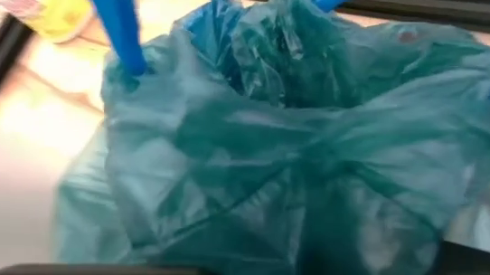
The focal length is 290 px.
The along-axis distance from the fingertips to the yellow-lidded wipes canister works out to 13.0 inches.
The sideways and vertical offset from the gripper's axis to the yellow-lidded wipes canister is 8.8 inches left and 3.8 inches up.
